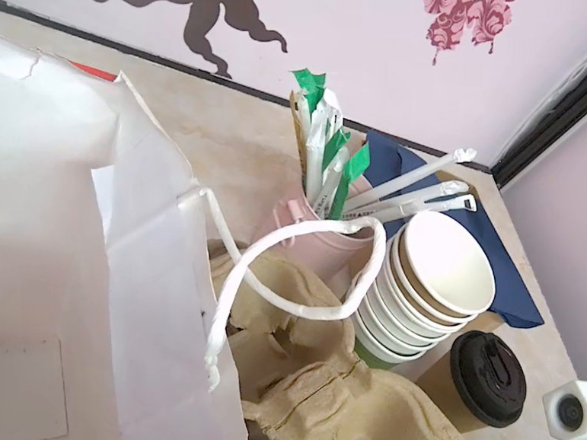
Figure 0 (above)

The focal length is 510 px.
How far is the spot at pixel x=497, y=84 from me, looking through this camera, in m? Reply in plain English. The spot at pixel x=497, y=84 sits 0.857 metres from the camera.
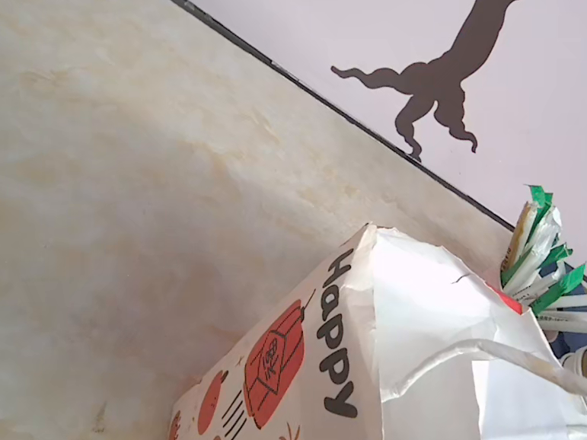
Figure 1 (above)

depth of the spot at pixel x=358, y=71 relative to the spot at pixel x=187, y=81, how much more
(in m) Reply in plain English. From the camera, the spot at pixel x=358, y=71 is more distant than the spot at pixel x=187, y=81 by 0.142 metres.
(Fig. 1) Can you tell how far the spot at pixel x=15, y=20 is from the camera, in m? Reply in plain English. In camera coordinates, the spot at pixel x=15, y=20 has a depth of 0.497 metres.
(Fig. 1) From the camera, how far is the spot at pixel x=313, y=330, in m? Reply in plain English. From where the picture was taken, the spot at pixel x=313, y=330 is about 0.211 metres away.
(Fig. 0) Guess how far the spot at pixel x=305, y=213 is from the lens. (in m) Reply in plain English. Looking through the camera, the spot at pixel x=305, y=213 is about 0.464 metres away.
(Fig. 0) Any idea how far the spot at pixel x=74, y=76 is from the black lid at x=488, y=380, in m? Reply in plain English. Going straight from the spot at pixel x=74, y=76 to the black lid at x=488, y=380 covers 0.418 metres.
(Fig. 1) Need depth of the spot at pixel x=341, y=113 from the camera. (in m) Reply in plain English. The distance between the lens and the spot at pixel x=341, y=113 is 0.769 metres.
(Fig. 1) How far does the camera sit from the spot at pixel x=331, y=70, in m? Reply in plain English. The range from the camera to the spot at pixel x=331, y=70 is 0.724 metres.
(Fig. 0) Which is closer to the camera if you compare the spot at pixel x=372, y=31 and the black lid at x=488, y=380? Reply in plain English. Comparing the spot at pixel x=372, y=31 with the black lid at x=488, y=380, the nearer to the camera is the black lid at x=488, y=380.
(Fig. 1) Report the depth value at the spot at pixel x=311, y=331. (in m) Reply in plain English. From where the picture was taken, the spot at pixel x=311, y=331 is about 0.213 metres away.
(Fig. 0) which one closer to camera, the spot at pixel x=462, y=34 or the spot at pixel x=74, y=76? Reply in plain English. Of the spot at pixel x=74, y=76 and the spot at pixel x=462, y=34, the one nearer the lens is the spot at pixel x=74, y=76.
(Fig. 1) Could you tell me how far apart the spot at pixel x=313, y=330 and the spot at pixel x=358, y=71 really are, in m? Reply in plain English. As the crow flies, the spot at pixel x=313, y=330 to the spot at pixel x=358, y=71 is 0.565 metres.
